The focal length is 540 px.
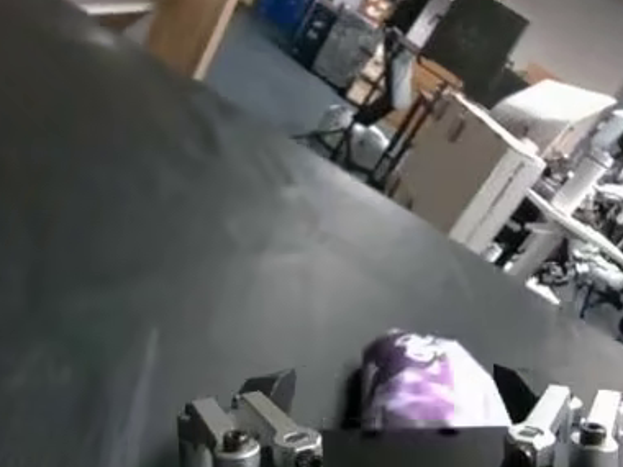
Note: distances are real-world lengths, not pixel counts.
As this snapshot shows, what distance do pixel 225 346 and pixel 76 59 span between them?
301mm

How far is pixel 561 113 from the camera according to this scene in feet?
7.854

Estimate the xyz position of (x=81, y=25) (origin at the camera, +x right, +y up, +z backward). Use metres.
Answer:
(-0.203, 0.185, -0.511)

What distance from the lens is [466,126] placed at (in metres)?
1.560

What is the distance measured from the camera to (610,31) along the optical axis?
648.1 centimetres

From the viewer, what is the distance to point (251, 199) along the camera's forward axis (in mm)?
407

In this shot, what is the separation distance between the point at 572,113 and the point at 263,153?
2259 mm

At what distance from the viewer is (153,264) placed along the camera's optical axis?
0.914 feet

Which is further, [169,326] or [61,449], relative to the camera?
[169,326]

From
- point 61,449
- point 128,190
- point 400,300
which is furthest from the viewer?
point 400,300

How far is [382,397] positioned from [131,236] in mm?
153

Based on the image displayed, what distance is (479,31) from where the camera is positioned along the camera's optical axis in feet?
6.933

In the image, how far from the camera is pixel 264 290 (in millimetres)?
313

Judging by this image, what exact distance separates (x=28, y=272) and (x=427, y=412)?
172mm

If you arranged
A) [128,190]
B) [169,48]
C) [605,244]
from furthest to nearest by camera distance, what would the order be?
[605,244], [169,48], [128,190]

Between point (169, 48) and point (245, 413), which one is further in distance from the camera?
point (169, 48)

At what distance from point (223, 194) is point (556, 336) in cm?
37.0

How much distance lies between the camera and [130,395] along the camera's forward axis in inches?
8.05

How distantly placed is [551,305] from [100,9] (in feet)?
2.381

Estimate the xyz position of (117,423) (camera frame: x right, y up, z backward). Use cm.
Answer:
(-6.7, -6.6, -19.3)

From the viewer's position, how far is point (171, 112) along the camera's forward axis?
462 millimetres

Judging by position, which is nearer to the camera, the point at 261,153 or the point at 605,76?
the point at 261,153

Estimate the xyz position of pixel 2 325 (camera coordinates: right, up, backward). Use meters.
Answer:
(-0.109, -0.033, -0.203)
